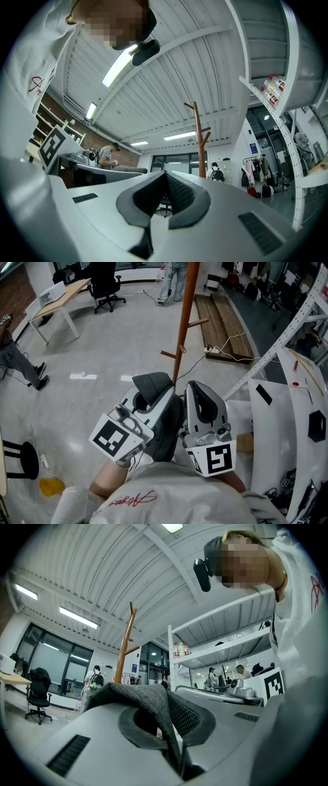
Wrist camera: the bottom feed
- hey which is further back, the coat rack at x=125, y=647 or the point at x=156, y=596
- The point at x=156, y=596
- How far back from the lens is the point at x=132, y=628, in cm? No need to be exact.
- 224 cm
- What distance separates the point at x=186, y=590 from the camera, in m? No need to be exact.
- 1.35 m
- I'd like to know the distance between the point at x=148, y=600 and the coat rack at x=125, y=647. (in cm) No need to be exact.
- 168 cm
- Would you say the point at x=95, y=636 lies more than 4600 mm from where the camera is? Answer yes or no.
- No
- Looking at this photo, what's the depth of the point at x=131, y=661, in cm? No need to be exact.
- 388 cm
